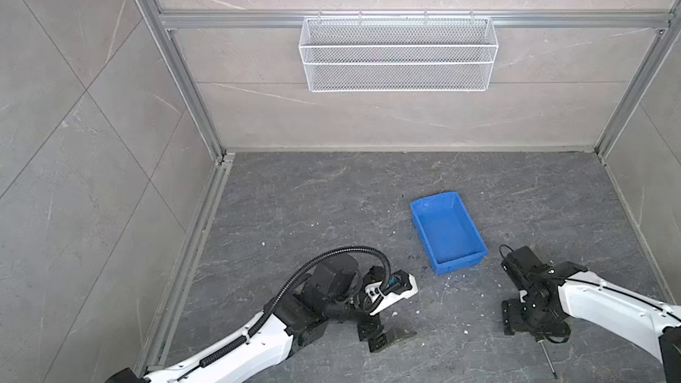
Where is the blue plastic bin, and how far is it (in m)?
(452, 239), 1.041 m
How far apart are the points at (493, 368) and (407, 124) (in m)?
0.688
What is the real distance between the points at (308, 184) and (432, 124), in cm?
40.5
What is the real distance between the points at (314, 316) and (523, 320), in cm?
42.6
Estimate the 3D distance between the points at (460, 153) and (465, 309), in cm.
49.7
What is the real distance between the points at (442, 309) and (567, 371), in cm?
28.0
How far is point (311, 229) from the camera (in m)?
1.056
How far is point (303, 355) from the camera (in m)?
0.851
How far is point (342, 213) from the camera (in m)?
1.085
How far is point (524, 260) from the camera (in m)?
0.740
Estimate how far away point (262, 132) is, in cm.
122.3
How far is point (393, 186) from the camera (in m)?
1.151
